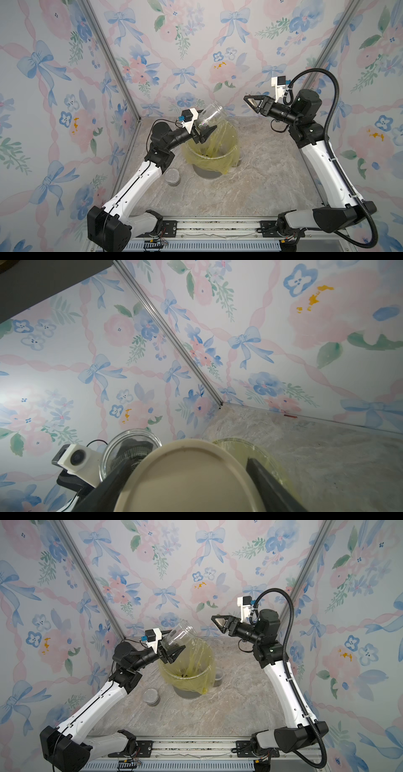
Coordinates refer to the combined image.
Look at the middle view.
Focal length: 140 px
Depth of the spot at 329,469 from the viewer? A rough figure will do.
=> 16 in.
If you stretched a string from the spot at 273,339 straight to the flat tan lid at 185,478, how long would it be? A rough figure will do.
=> 20 in.
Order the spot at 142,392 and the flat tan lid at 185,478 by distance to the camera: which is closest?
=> The flat tan lid at 185,478.
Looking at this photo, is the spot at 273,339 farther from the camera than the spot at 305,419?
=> No.
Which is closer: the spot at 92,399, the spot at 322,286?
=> The spot at 322,286.
